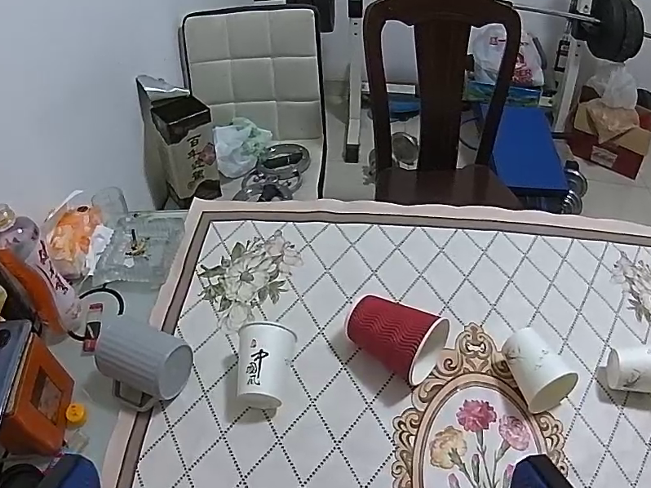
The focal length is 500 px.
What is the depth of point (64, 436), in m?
0.605
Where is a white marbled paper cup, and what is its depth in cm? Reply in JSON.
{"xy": [539, 368], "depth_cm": 54.4}
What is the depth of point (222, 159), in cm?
130.8
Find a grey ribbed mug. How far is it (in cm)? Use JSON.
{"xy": [141, 358], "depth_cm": 58.0}
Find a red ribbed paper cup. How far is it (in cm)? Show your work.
Location: (396, 335)
Edge pixels: (380, 364), (409, 306)
Apparent size = √((409 − 380)² + (364 − 306)²) = 65 px
Real size ≈ 7.7 cm
Distance from the camera = focal length × real size ÷ apparent size = 500 × 7.7 ÷ 65 = 59.2 cm
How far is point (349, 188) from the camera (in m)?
1.979
